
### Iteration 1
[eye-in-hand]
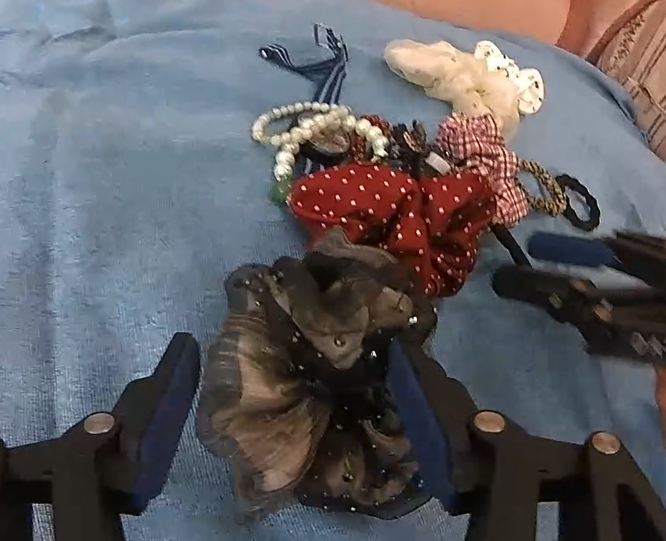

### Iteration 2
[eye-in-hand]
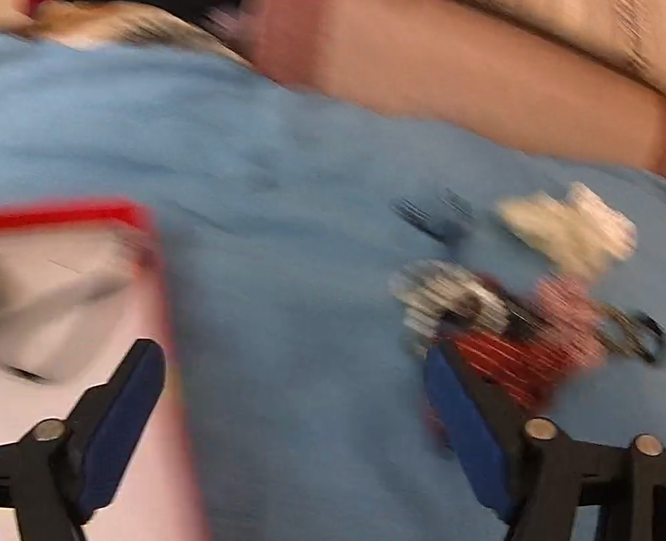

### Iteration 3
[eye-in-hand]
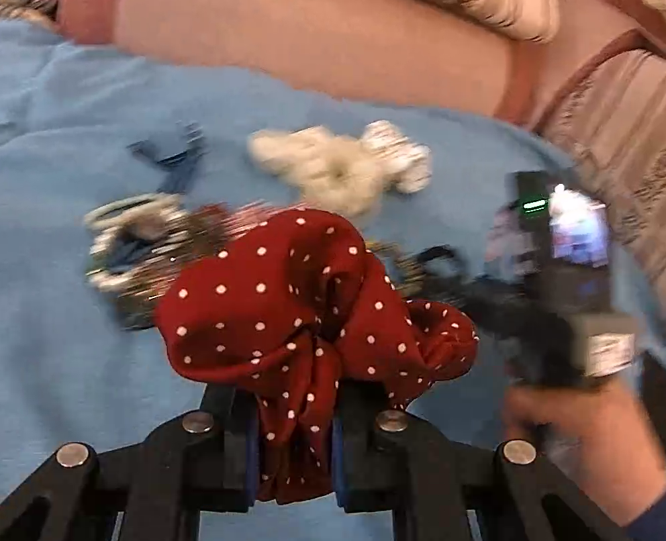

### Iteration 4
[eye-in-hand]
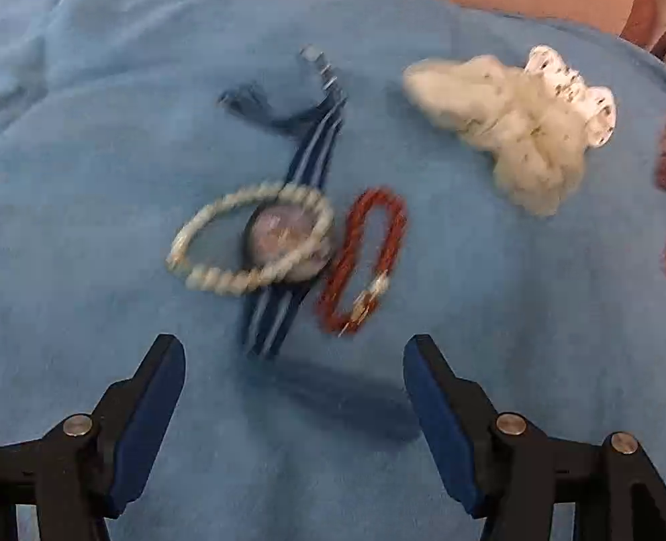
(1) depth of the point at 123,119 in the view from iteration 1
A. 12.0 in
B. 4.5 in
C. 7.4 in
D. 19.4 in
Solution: C.
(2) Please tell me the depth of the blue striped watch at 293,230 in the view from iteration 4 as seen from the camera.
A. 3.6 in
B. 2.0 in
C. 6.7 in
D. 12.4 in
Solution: C.
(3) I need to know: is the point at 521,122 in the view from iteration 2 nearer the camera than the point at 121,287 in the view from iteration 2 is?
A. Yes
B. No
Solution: B.
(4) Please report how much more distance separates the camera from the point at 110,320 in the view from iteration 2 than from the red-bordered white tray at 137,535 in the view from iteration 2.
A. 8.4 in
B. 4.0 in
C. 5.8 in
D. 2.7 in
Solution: D.
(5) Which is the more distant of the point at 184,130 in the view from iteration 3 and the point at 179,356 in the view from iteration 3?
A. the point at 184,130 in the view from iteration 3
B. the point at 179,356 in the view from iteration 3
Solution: A.
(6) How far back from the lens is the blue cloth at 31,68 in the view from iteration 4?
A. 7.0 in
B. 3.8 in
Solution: A.
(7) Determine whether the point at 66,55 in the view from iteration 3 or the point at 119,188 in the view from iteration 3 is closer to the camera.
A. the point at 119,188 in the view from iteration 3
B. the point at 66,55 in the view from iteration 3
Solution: A.
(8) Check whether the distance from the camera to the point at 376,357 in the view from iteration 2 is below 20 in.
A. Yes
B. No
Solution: A.
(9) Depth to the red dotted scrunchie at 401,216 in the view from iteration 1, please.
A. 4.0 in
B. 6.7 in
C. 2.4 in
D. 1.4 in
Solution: B.
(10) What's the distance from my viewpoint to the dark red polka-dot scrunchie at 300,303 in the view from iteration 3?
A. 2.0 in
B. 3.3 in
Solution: B.
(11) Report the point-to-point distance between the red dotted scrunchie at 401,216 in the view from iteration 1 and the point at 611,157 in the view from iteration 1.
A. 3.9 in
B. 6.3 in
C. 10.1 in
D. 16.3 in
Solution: D.
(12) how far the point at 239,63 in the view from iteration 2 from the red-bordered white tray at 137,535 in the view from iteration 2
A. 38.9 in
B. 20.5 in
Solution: B.
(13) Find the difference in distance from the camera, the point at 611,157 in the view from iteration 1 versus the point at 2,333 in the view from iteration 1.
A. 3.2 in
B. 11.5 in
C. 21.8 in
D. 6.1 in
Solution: B.
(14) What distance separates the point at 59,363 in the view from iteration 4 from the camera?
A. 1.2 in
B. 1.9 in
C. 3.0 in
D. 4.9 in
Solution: D.
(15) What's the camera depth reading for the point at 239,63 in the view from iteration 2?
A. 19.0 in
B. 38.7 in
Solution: A.
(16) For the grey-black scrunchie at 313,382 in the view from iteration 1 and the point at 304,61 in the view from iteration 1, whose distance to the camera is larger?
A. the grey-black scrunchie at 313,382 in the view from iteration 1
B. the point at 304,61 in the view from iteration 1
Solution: B.
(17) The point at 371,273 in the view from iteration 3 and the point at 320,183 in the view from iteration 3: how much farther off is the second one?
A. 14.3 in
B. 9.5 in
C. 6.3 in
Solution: B.
